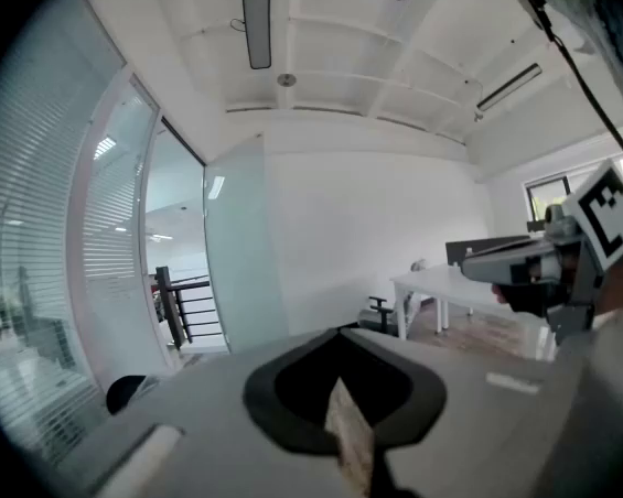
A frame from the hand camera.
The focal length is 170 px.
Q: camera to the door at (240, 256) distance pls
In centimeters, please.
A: 138.3 centimeters
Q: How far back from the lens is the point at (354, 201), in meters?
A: 1.974 meters
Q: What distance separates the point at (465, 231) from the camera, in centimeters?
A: 212.8 centimeters
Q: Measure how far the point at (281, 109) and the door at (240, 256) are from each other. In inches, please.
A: 89.7 inches
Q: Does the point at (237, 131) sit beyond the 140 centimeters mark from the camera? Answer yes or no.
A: yes
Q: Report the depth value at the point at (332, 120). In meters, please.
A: 2.146 meters
